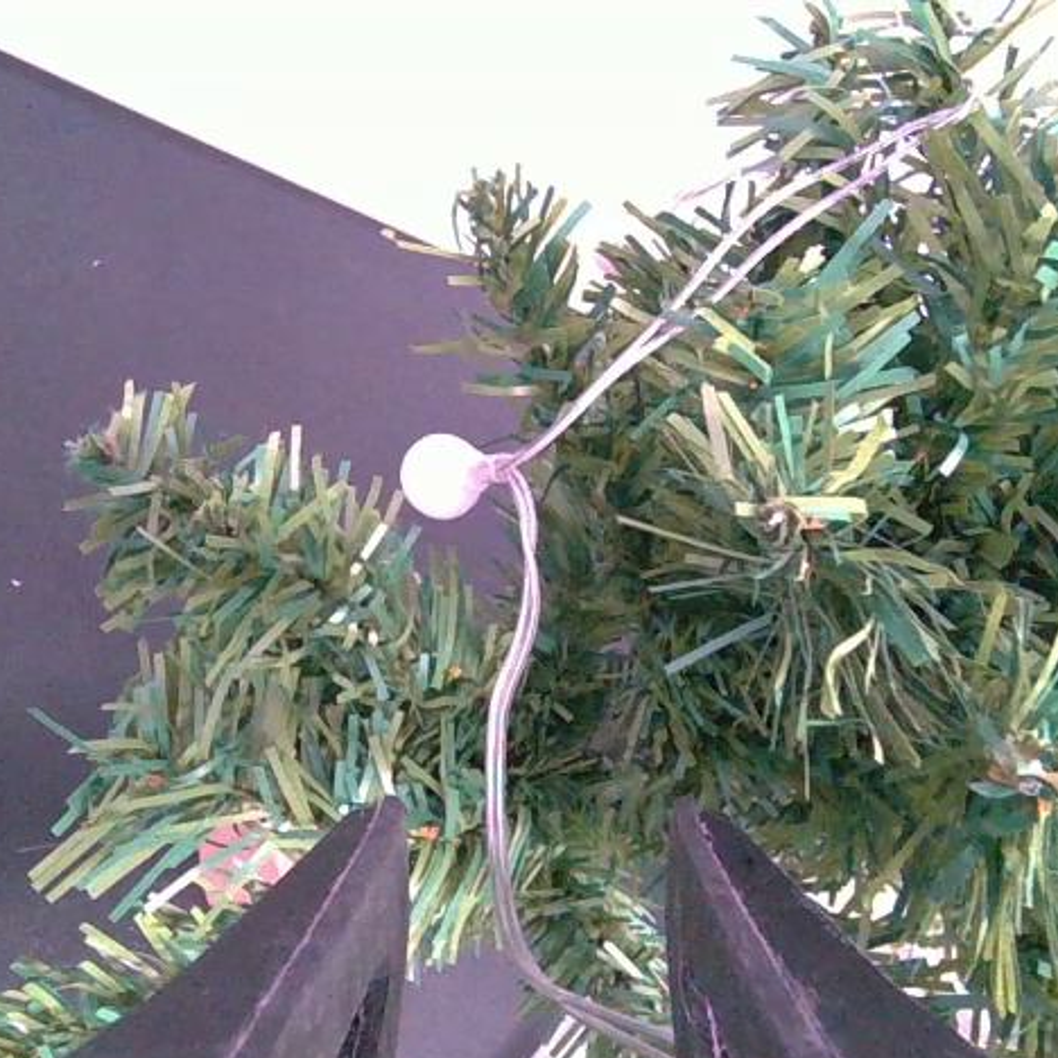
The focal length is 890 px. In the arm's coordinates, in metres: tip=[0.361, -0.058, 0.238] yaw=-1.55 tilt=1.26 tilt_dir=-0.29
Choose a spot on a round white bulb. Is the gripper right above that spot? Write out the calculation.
Round white bulb: pixel (444, 469)
Going straight down, the gripper lands at: (92, 1022)
Gap right in the picture ≈ 0.012 m
Gap up in the picture ≈ 0.099 m
Picture right, in the arm's axes = (cos(yaw), sin(yaw)) = (cos(-1.55), sin(-1.55)) = (0.021, -1.000)
Picture up, in the arm's axes = (-sin(yaw), cos(yaw)) = (1.000, 0.021)
Move = gap right * picture right + gap up * picture up = 0.012 * (0.021, -1.000) + 0.099 * (1.000, 0.021) = (0.099, -0.010) m
New position = tip + move = (0.361, -0.058) + (0.099, -0.010) = (0.460, -0.068) m
Length of the move = sqrt(0.099^2 + (-0.010)^2) = 0.100 m
Lined up (within 0.02 m)? 0.100 >= 0.02, so no
